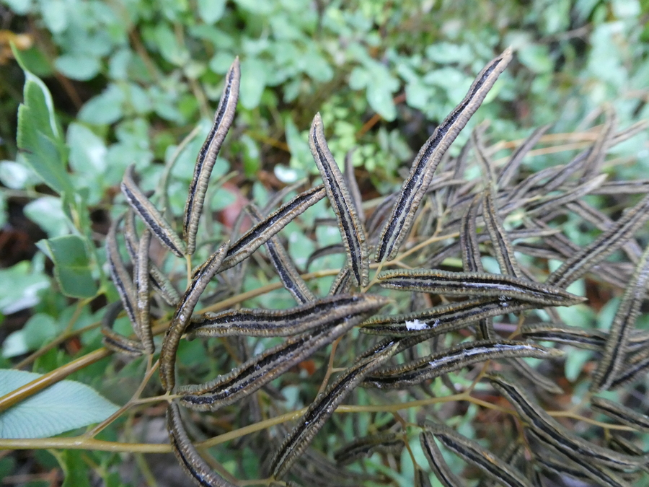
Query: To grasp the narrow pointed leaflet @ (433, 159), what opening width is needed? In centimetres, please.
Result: 0.4 cm
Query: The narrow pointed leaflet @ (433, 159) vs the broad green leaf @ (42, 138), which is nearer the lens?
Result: the narrow pointed leaflet
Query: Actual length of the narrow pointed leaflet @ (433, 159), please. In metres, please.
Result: 0.043 m
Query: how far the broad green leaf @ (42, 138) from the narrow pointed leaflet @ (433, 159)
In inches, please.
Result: 3.6 in
